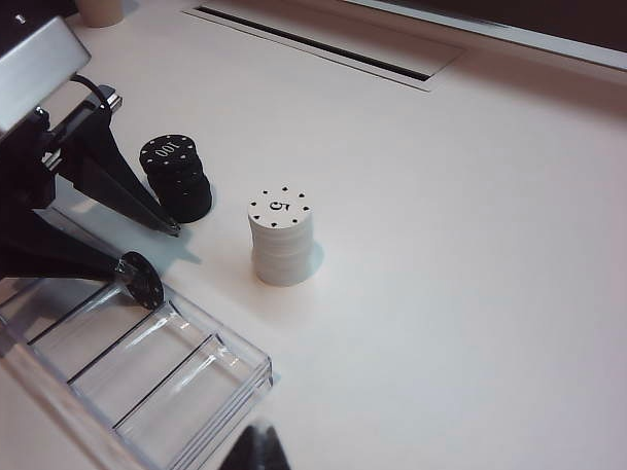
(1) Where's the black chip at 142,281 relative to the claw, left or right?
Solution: left
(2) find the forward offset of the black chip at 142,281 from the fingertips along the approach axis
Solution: roughly 0.165 m
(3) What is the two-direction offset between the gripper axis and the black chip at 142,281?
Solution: left by 0.091 m, down by 0.084 m
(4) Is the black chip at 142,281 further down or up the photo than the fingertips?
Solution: up
